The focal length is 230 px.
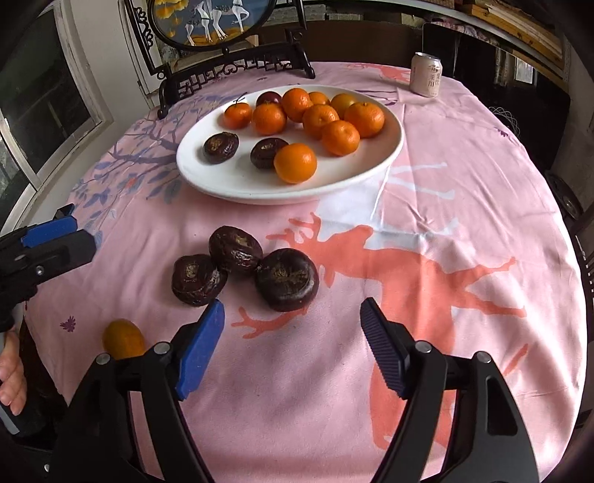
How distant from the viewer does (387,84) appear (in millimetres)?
366

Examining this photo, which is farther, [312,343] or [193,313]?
[193,313]

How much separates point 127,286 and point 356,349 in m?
0.20

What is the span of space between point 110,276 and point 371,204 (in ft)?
0.88

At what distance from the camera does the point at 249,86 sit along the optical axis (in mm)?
422

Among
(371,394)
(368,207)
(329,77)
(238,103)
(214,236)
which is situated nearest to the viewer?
(371,394)

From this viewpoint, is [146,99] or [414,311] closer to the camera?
[414,311]

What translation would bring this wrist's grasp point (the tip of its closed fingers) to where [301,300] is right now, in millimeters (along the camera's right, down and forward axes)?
(3, -2, 4)

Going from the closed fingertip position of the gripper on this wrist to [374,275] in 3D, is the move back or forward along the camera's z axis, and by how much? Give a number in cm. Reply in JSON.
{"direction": "forward", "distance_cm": 2.2}

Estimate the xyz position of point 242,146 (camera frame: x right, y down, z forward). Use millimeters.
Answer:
(-62, -115, 254)

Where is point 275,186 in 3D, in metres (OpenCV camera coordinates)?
(-0.017, -0.051, 0.204)

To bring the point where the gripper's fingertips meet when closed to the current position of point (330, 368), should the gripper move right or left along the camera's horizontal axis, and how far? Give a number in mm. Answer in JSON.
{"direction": "right", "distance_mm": 21}

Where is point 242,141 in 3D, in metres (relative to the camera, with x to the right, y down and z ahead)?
(-0.064, -0.126, 0.261)

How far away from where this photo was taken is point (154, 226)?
0.685 feet

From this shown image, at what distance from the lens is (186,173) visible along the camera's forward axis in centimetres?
19.0

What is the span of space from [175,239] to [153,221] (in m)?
0.05

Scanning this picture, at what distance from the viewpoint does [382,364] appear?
81mm

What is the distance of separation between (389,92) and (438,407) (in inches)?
17.90

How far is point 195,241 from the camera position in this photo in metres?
0.19

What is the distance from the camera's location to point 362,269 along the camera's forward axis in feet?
0.51

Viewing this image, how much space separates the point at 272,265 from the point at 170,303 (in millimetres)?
92

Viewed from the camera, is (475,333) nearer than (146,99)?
Yes

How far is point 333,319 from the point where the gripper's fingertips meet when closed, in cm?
2.9

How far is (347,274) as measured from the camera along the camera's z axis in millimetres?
156

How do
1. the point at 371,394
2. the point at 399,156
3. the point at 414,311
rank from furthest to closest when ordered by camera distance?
the point at 399,156 > the point at 414,311 > the point at 371,394

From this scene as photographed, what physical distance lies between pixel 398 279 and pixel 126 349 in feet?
0.65

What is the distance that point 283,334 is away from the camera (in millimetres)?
139
